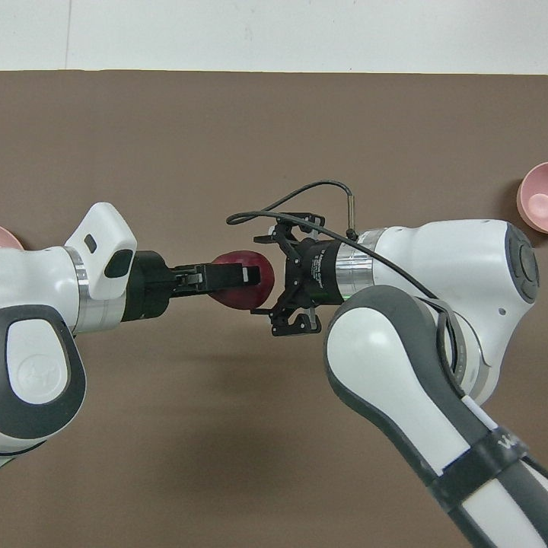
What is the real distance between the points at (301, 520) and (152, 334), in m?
0.382
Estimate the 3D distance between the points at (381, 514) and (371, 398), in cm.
53.2
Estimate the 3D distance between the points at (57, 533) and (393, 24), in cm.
103.4
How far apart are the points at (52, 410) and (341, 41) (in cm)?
79.8
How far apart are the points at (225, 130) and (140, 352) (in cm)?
41.0
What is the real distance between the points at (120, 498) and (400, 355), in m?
0.635
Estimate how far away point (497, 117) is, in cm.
92.6
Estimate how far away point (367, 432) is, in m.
0.850
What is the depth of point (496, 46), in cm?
94.6
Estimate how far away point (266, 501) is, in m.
0.827
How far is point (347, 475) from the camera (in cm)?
84.0
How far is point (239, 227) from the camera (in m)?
0.893
